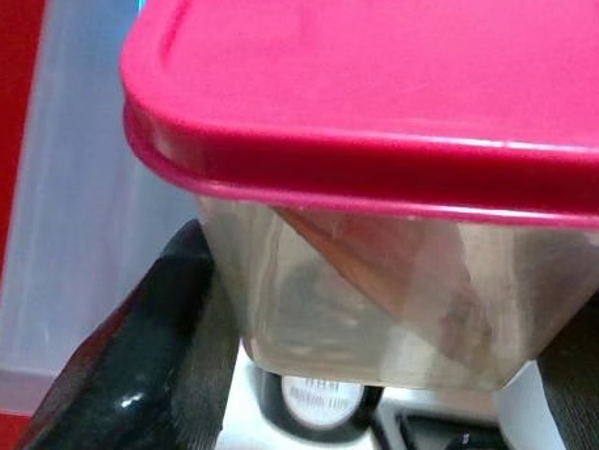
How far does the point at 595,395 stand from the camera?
0.228ft

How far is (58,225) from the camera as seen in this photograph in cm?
23.9

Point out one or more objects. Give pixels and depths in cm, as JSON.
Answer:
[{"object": "pink lid", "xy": [447, 41], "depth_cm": 5.8}]

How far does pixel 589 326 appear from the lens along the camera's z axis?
0.071m

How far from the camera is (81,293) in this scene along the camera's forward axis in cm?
24.7

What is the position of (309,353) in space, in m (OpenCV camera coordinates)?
(0.002, 0.022, 0.094)

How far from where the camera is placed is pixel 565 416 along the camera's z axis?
7.8 centimetres

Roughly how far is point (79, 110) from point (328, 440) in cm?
25.4

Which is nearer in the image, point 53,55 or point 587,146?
point 587,146

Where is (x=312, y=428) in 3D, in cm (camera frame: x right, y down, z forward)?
(0.9, 13.1, 35.5)

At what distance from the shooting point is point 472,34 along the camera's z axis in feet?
0.193

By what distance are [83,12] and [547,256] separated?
0.732 ft

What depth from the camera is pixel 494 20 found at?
60 millimetres

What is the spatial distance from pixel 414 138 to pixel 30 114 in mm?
221

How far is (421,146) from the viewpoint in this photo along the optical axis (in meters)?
0.049

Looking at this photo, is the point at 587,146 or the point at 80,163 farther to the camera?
the point at 80,163
